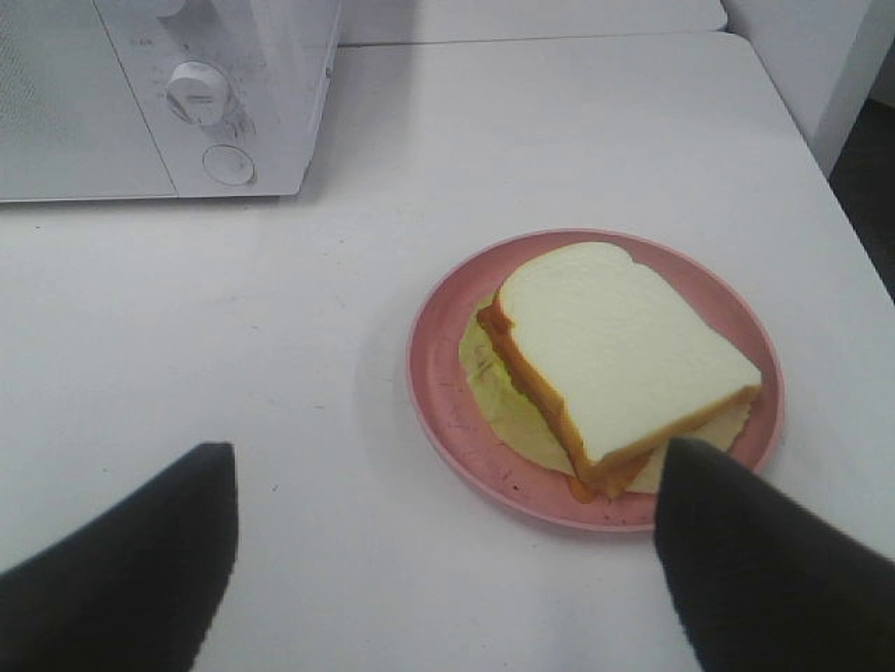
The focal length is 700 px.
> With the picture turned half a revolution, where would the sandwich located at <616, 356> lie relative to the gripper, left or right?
Left.
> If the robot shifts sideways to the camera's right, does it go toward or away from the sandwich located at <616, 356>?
Toward.
